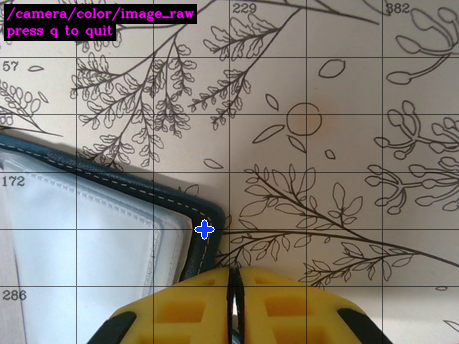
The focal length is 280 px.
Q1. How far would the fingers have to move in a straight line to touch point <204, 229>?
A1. Approx. 24 mm

